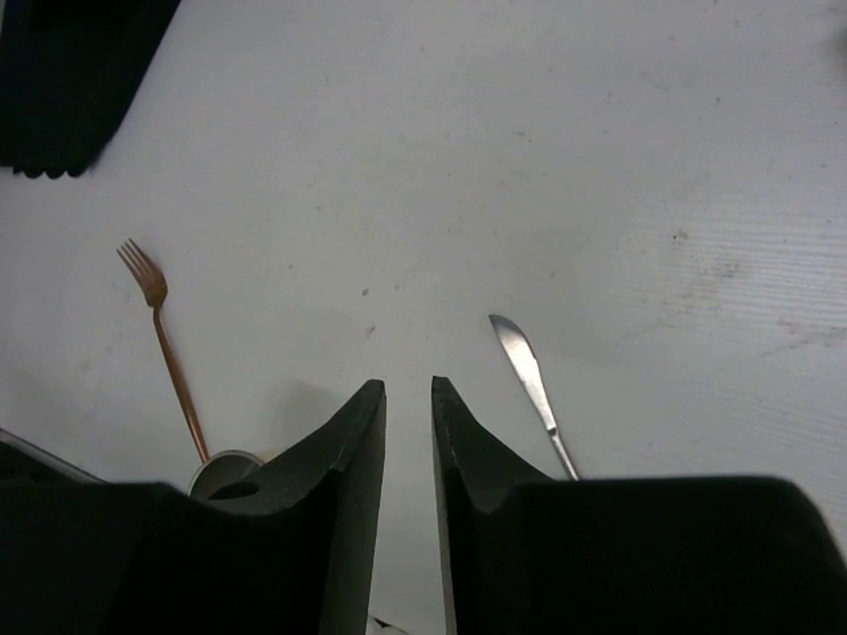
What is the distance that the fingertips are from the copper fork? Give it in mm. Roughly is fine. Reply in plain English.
Something like 401 millimetres.
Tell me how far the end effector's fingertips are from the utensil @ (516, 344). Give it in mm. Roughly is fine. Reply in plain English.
About 177 millimetres from the utensil @ (516, 344).
